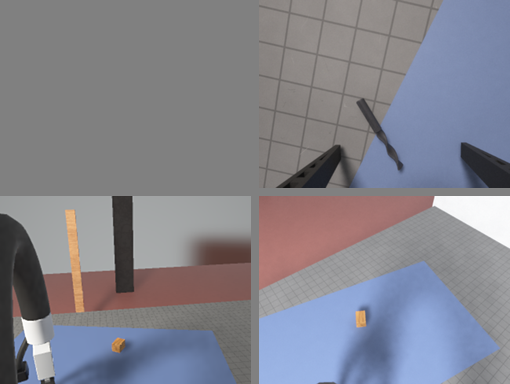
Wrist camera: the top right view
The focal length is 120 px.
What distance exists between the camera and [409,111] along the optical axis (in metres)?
0.10

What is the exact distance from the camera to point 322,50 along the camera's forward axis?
93 millimetres

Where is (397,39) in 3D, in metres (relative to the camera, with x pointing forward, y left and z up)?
(0.092, -0.009, 0.040)

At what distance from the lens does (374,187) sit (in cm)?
10.2

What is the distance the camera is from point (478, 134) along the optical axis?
97 millimetres

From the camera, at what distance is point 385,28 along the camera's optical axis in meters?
0.09

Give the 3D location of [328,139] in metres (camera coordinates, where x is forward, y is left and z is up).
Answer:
(0.100, 0.045, -0.037)

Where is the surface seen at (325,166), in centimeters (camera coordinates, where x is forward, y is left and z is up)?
(7.3, 3.5, -4.3)

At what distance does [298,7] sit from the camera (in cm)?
9.1

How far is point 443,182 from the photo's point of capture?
101mm

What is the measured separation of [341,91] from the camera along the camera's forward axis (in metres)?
0.10

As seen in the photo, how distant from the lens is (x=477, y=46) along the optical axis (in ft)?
0.30
